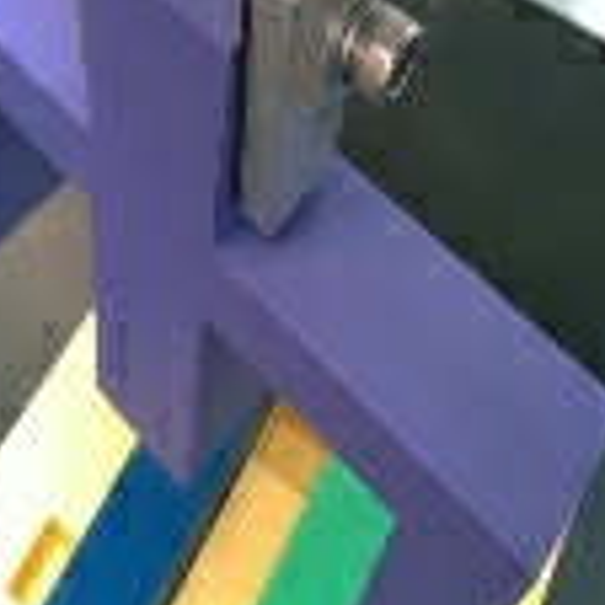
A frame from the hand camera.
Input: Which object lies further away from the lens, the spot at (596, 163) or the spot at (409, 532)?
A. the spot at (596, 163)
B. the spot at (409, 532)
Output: A
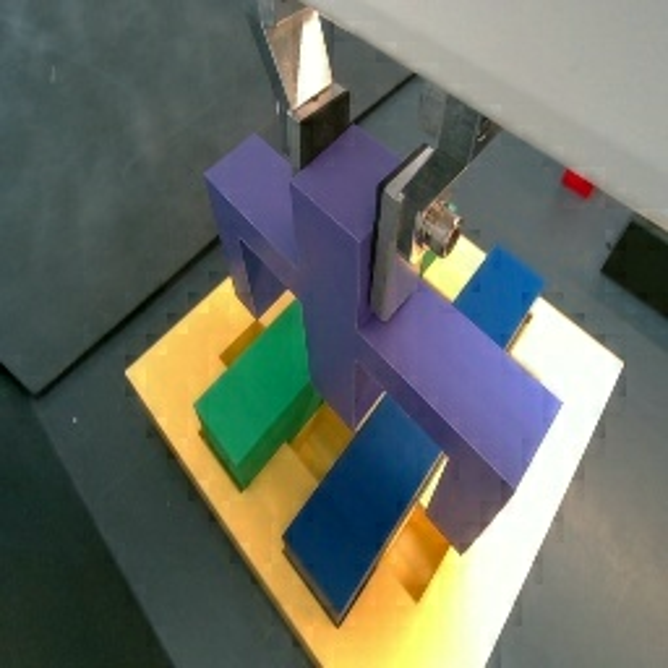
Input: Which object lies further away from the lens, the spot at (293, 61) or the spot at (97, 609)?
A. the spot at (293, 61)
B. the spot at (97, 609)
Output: B
